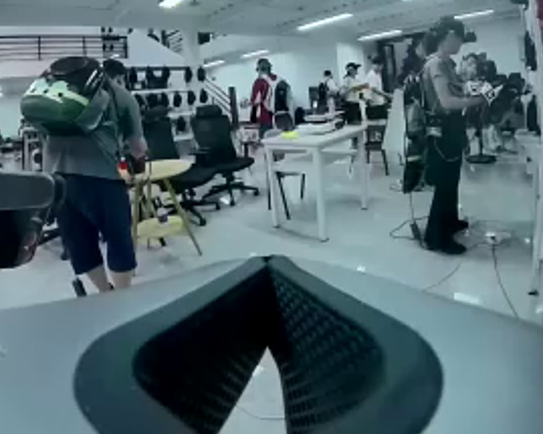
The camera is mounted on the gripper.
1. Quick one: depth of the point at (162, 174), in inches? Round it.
About 88 in.
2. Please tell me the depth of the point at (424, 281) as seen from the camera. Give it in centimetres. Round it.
About 178 cm.
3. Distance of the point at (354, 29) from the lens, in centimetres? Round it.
Somewhere near 408 cm.
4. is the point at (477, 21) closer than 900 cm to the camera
yes
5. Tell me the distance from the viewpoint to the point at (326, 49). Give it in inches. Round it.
Somewhere near 167 in.
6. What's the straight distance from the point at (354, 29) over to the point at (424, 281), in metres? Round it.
Roughly 4.07 m.
